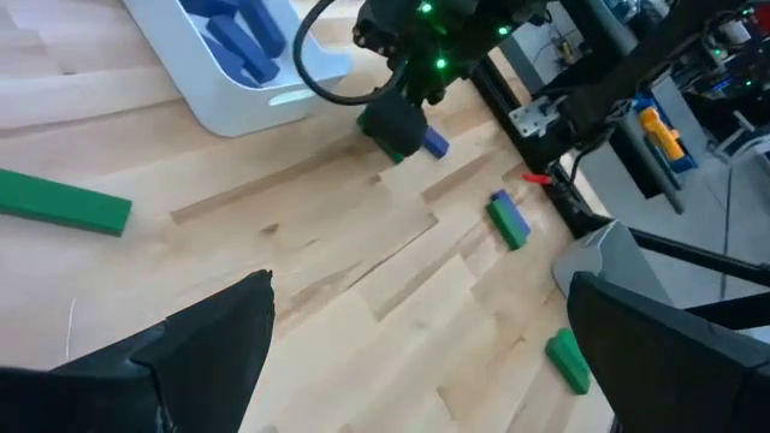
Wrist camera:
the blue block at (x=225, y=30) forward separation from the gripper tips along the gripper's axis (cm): 32.6
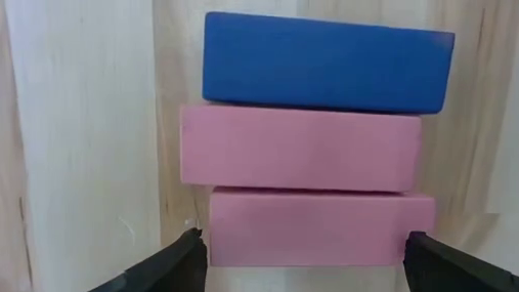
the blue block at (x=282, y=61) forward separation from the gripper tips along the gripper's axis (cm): 0.8
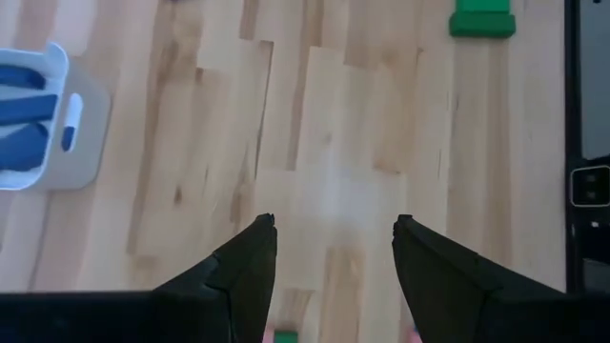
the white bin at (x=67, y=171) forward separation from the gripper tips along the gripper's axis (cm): 18.2
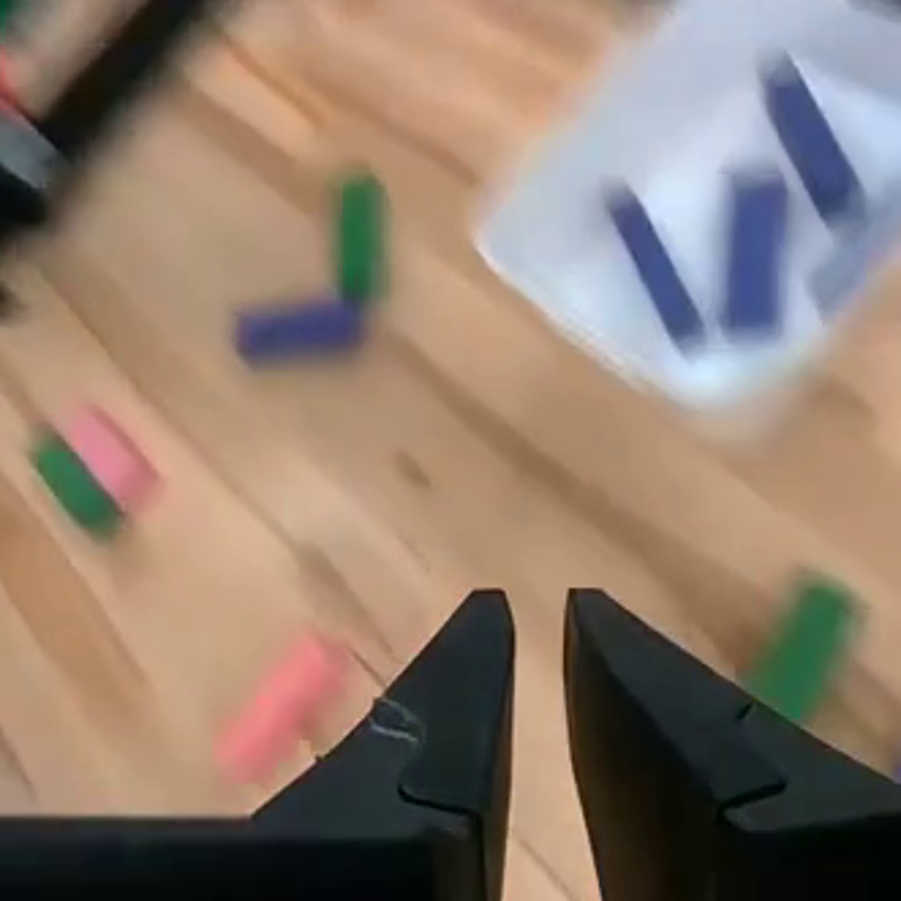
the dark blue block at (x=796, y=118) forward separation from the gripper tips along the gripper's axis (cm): 33.5
